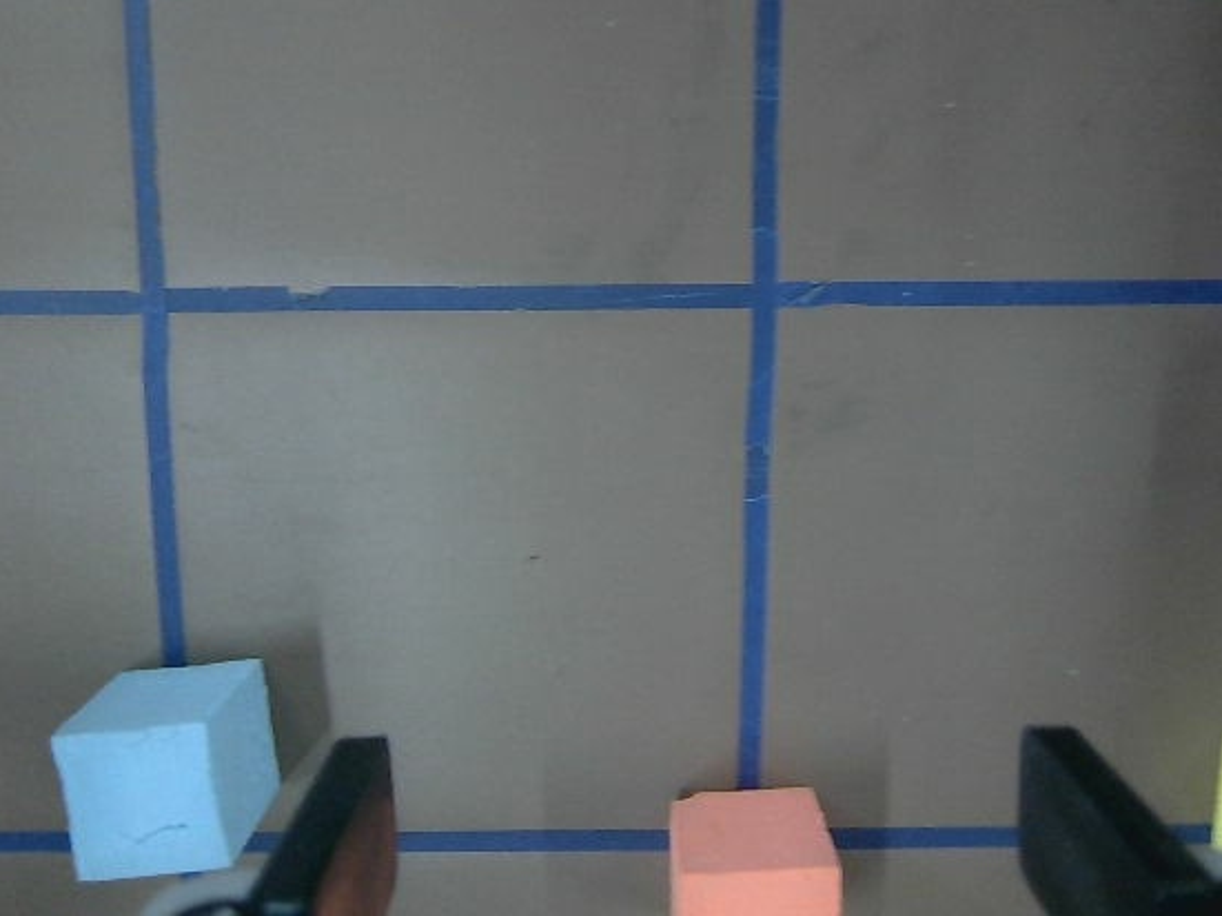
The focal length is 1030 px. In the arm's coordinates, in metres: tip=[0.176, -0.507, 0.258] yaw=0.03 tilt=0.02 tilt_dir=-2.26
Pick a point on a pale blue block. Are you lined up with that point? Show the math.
Pale blue block: pixel (167, 770)
Spot straight below the gripper: (663, 455)
Gap right in the image ~ -0.187 m
Gap up in the image ~ -0.106 m
Image right, in the arm's axes = (cos(yaw), sin(yaw)) = (cos(0.03), sin(0.03)) = (1.000, 0.030)
Image up, in the arm's axes = (-sin(yaw), cos(yaw)) = (-0.030, 1.000)
Move = gap right * image right + gap up * image up = -0.187 * (1.000, 0.030) + (-0.106) * (-0.030, 1.000) = (-0.184, -0.112) m
Target = tip + move = (0.176, -0.507) + (-0.184, -0.112) = (-0.008, -0.619) m
Length of the move = sqrt((-0.184)**2 + (-0.112)**2) = 0.215 m
Lined up (within 0.02 m)? 0.215 >= 0.02, so no
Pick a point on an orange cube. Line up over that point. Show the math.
Orange cube: pixel (748, 850)
Spot straight below the gripper: (663, 455)
Gap right in the image ~ 0.031 m
Gap up in the image ~ -0.152 m
Image right, in the arm's axes = (cos(yaw), sin(yaw)) = (cos(0.03), sin(0.03)) = (1.000, 0.030)
Image up, in the arm's axes = (-sin(yaw), cos(yaw)) = (-0.030, 1.000)
Move = gap right * image right + gap up * image up = 0.031 * (1.000, 0.030) + (-0.152) * (-0.030, 1.000) = (0.036, -0.151) m
Target = tip + move = (0.176, -0.507) + (0.036, -0.151) = (0.212, -0.658) m
Length of the move = sqrt(0.036**2 + (-0.151)**2) = 0.155 m
Already lined up (within 0.02 m)? 0.155 >= 0.02, so no
